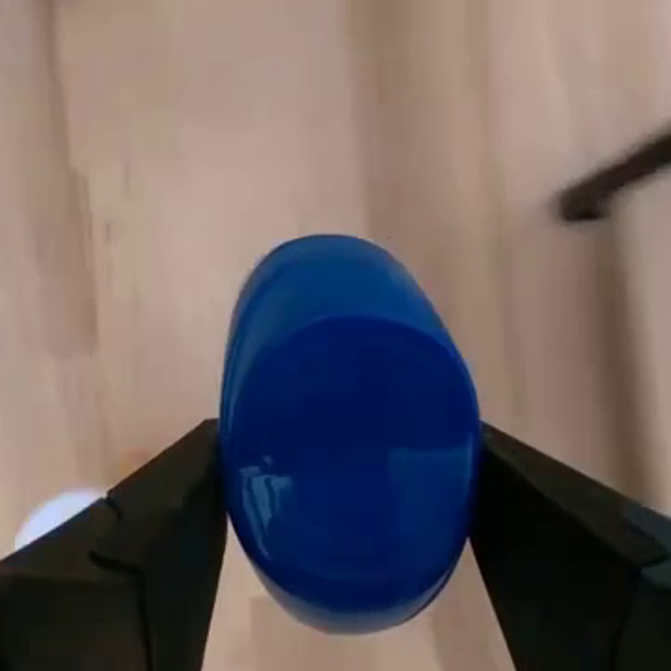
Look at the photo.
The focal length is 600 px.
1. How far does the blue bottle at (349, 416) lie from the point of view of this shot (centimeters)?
8.5
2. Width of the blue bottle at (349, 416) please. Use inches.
1.5
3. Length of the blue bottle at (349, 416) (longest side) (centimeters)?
6.5
